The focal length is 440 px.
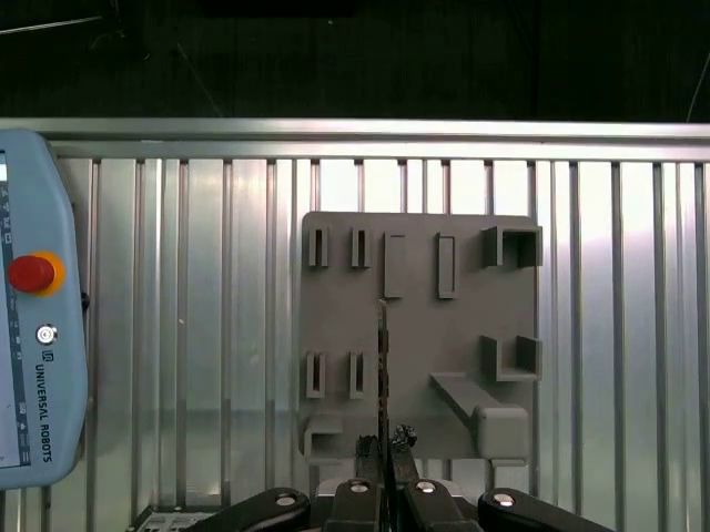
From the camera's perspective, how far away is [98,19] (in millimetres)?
1167

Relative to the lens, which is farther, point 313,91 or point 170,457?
point 313,91

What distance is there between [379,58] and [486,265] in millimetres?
1005

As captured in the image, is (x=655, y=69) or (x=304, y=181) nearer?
(x=304, y=181)

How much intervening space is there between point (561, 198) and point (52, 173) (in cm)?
44.3

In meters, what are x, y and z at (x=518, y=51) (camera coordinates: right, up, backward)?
(0.457, 0.613, -1.216)

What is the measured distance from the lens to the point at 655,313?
0.40 m

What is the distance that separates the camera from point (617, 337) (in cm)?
39.8

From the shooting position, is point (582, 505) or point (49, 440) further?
point (582, 505)

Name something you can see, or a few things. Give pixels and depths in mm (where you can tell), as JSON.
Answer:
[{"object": "holder plate", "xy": [444, 334], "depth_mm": 390}, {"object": "ram", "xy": [383, 355]}, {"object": "light blue teach pendant", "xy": [33, 334], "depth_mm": 355}]

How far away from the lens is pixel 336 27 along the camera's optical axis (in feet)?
3.95

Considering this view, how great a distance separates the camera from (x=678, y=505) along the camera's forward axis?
39.4cm

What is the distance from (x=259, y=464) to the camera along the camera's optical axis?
1.281 ft

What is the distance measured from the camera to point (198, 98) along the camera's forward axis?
3.895 ft

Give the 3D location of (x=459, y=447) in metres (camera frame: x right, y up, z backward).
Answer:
(0.093, -0.157, -0.389)

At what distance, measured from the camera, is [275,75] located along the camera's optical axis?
119.4 centimetres

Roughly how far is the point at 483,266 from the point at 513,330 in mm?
63

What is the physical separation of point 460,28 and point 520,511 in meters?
1.36
